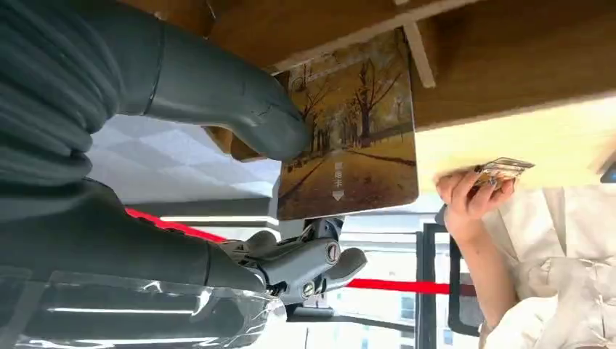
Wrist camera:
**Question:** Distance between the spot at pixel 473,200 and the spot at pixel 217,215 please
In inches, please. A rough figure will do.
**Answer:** About 137 in, straight-line.

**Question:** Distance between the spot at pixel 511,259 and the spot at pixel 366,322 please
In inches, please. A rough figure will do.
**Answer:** About 119 in, straight-line.

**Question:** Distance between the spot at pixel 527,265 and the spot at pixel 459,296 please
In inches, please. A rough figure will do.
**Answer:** About 12 in, straight-line.

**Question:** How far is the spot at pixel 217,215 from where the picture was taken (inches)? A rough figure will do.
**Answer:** Somewhere near 144 in.

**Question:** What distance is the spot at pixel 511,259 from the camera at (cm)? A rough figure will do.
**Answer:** Around 73 cm.

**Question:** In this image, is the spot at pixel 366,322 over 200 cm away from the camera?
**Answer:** Yes.

